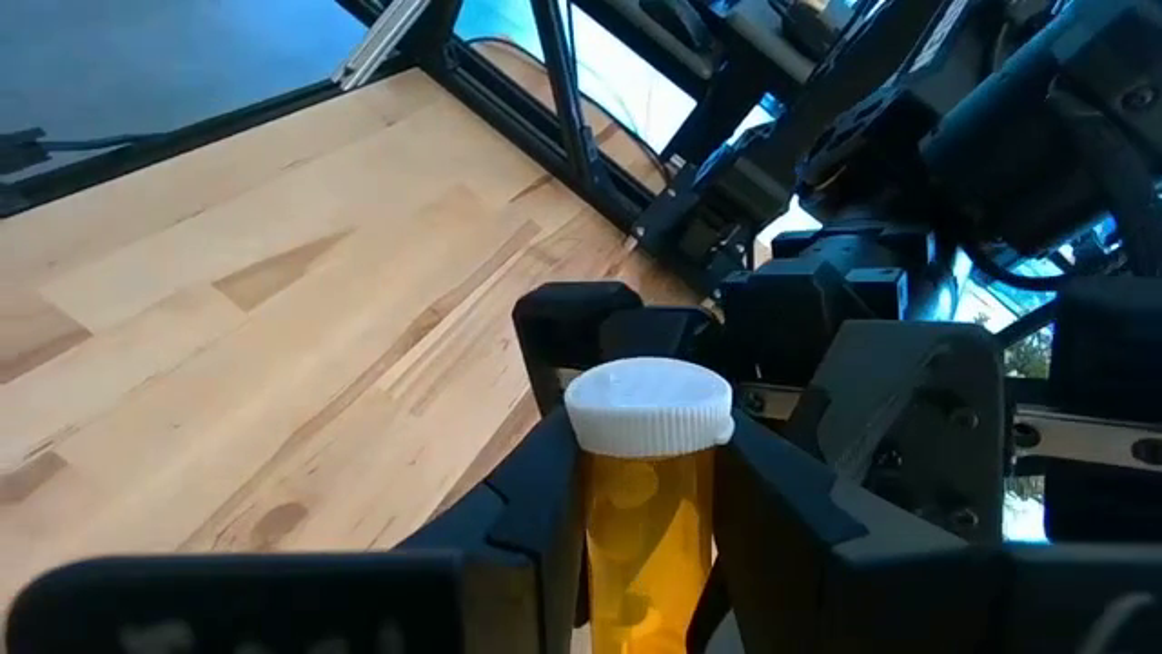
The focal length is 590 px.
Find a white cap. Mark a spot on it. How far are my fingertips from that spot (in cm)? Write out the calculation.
Where the fingertips would meet: pixel (650, 428), depth ≈ 10.9 cm
White cap: pixel (647, 406), depth ≈ 8.5 cm
Forward = object depth - fingertip depth = 8.5 - 10.9 = -2.4 cm
Right of the fingertips ≈ -0.3 cm
Down from the fingertips ≈ -0.7 cm
Distance = √(forward² + right² + down²) = √((-2.4)² + (-0.3)² + (-0.7)²) = 2.5 cm
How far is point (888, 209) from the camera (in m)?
0.229
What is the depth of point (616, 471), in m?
0.087
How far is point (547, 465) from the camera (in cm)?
7.8
